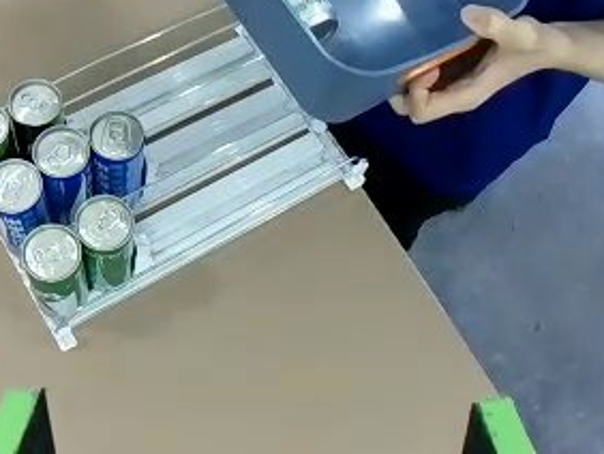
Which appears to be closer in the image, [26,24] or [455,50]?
[455,50]

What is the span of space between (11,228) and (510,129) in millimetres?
544

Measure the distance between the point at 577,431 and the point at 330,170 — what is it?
4.102 feet

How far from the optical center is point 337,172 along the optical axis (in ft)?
2.830

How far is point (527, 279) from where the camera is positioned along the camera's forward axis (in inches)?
74.79

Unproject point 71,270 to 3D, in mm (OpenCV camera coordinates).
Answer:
(-193, 38, 629)

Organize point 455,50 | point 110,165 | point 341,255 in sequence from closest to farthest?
point 455,50
point 110,165
point 341,255

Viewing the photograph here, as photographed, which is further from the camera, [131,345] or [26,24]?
[26,24]

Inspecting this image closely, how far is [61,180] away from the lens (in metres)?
0.657

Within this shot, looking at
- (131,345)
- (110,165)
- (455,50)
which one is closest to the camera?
(455,50)

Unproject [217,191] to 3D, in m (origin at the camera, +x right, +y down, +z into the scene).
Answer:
(-0.091, -0.038, 0.828)

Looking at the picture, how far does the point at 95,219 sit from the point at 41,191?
0.055m

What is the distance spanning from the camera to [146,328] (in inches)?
29.98

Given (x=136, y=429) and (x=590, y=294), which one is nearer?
(x=136, y=429)

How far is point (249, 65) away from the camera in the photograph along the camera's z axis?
89.2 centimetres

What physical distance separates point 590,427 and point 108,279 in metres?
1.468

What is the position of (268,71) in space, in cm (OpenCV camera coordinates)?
(-3.8, -18.3, 89.5)

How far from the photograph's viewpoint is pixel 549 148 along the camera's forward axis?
6.743ft

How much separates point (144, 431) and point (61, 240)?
21.6cm

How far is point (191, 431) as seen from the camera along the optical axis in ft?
2.406

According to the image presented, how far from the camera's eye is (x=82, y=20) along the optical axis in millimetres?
878

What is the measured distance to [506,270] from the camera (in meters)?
1.897

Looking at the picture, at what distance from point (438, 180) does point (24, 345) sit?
1.758 feet
